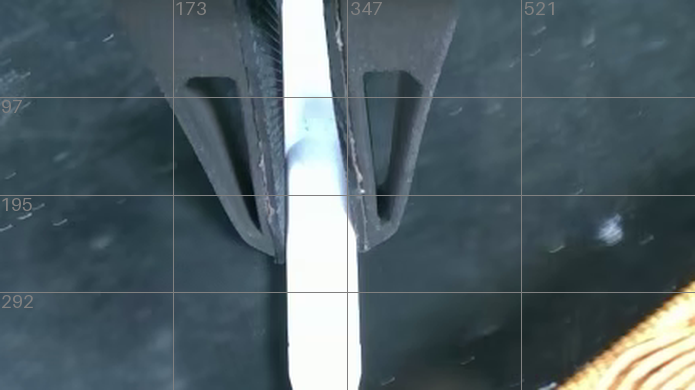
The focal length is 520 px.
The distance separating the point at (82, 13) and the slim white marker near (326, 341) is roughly 10.4 cm.
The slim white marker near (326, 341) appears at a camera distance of 10.2 cm.
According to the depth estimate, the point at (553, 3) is 13.7 cm from the camera.
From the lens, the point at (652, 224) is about 12.8 cm away.
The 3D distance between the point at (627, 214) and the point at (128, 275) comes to 12.4 cm.
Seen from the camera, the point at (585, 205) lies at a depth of 12.8 cm.
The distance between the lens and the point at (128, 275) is 12.3 cm.
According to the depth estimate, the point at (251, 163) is 9.0 cm from the camera.
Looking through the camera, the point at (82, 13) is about 13.5 cm away.
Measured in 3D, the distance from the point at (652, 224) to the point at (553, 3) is 6.3 cm.
